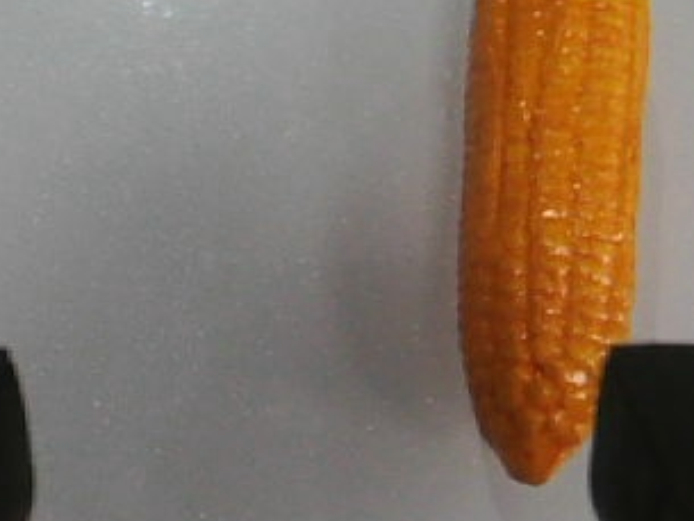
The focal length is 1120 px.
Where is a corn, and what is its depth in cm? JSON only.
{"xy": [560, 14], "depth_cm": 26.8}
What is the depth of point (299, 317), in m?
0.29
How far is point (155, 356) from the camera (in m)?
0.28
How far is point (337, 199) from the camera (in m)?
0.30
